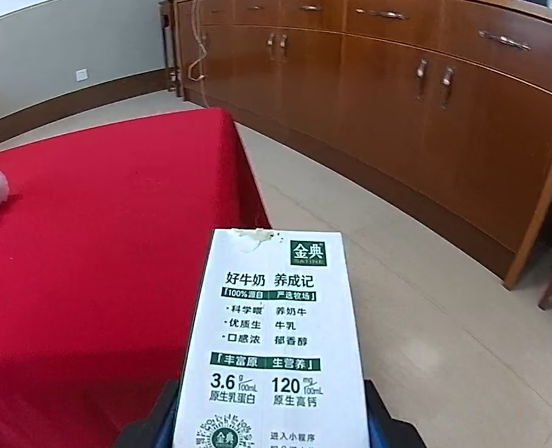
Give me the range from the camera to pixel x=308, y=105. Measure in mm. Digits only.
1424

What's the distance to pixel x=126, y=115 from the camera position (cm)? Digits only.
223.9

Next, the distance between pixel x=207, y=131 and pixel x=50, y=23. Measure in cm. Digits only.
250.7

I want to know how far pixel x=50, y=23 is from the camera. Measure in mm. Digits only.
2021

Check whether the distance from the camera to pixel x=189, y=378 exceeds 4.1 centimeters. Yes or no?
Yes.

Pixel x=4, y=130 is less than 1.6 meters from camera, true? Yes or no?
No.

